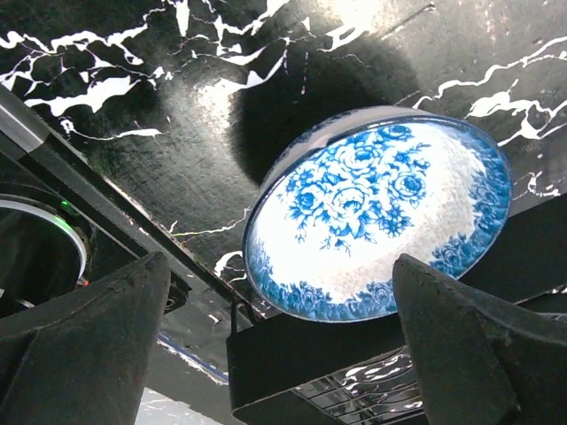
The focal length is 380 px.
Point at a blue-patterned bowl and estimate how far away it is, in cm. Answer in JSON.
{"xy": [378, 213], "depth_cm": 21.4}
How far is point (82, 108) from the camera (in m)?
0.166
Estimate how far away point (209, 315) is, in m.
0.281
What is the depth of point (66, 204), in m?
0.190
